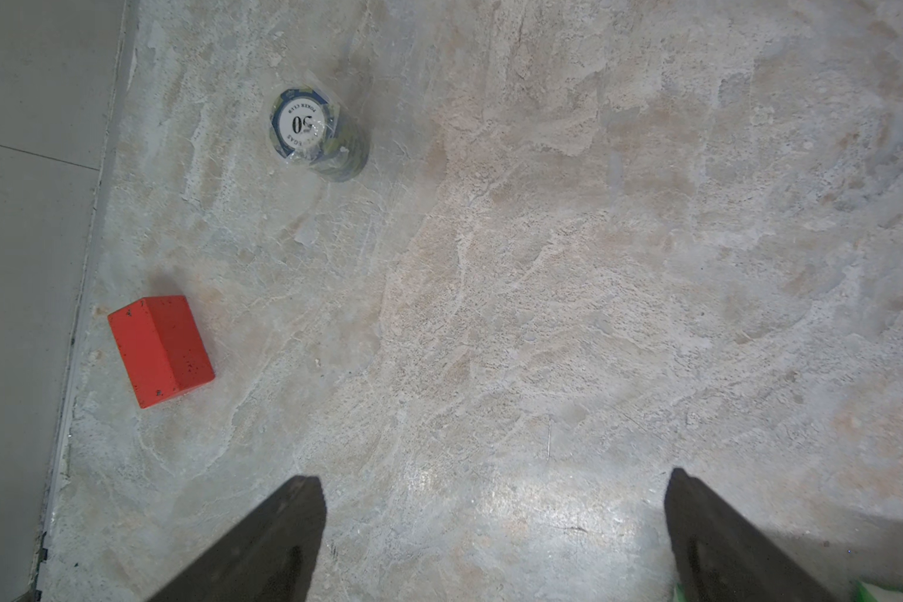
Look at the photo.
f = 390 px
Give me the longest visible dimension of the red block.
5.8 cm.

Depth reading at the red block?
23.3 cm.

